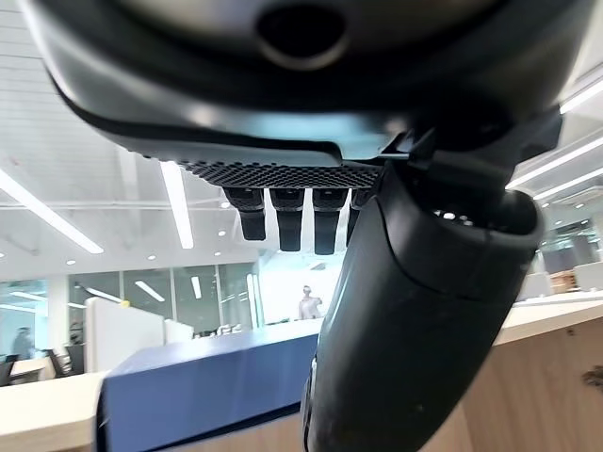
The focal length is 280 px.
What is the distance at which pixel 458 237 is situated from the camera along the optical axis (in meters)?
0.053

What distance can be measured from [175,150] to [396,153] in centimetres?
5.0

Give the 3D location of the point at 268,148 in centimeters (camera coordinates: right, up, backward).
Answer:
(-1.0, 2.0, -6.4)

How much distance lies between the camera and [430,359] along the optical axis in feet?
0.211

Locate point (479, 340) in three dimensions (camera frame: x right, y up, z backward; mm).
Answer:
(35, -22, -62)

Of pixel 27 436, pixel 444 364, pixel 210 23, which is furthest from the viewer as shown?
pixel 27 436

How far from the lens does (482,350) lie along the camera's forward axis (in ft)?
0.207

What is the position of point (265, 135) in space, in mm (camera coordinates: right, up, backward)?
(-10, 21, -60)

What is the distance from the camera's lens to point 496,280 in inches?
2.17

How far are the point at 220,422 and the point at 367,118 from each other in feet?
0.483

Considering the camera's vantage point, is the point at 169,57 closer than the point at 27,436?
Yes

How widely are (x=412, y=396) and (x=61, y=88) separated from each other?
3.87 inches

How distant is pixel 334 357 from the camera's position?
2.93 inches

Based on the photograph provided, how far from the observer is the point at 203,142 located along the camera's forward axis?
0.063 metres

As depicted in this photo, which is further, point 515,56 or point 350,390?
point 350,390

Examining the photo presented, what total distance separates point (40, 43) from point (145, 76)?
1.8cm

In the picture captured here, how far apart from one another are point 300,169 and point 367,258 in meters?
0.033

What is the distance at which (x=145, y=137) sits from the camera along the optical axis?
0.198 ft

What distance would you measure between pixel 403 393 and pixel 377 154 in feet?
0.186

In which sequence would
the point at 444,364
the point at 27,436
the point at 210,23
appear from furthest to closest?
1. the point at 27,436
2. the point at 444,364
3. the point at 210,23

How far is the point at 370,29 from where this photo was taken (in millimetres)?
44

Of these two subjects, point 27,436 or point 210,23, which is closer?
point 210,23

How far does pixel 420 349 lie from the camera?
0.209 ft
